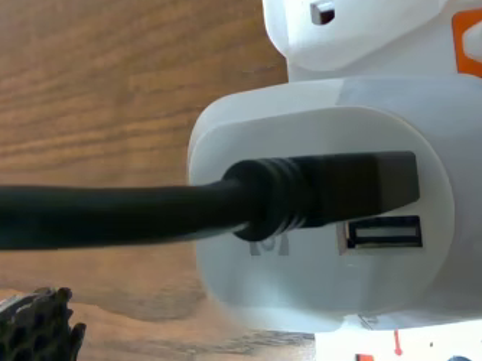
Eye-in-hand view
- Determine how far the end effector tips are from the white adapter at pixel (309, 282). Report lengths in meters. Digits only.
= 0.014
